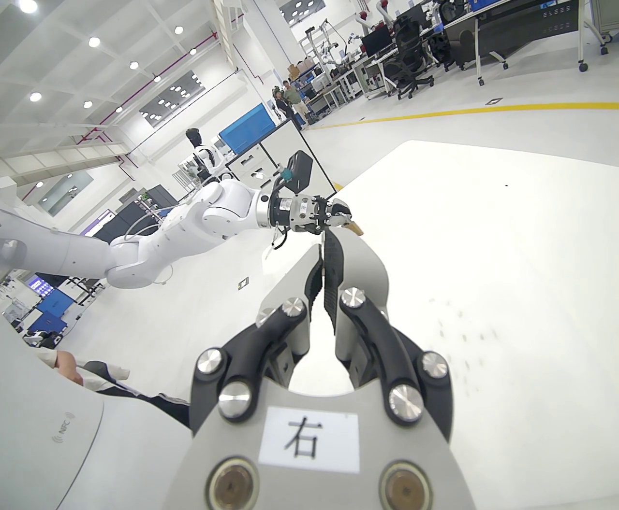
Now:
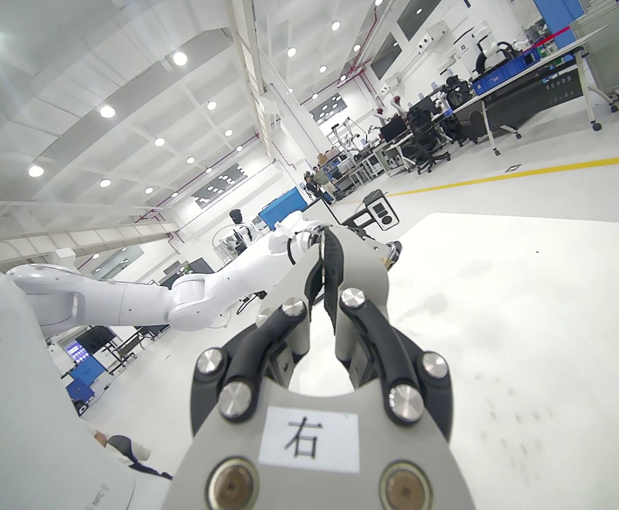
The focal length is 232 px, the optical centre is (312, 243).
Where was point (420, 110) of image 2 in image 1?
[409, 20]
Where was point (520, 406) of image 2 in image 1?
[468, 327]
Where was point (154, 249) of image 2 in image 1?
[105, 175]
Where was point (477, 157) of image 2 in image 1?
[461, 85]
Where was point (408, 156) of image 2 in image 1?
[390, 76]
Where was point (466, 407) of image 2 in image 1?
[418, 326]
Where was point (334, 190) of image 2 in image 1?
[307, 111]
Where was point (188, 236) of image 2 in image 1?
[141, 160]
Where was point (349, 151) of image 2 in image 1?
[325, 65]
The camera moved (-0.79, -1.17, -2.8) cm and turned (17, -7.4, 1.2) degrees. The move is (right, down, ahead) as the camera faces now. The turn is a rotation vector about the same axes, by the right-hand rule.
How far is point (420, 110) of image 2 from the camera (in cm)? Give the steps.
In image 1: (409, 20)
Lens distortion: too large to triangulate
Depth ≈ 410.5 cm
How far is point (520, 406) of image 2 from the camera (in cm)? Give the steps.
In image 1: (468, 327)
Lens distortion: too large to triangulate
Depth ≈ 22.3 cm
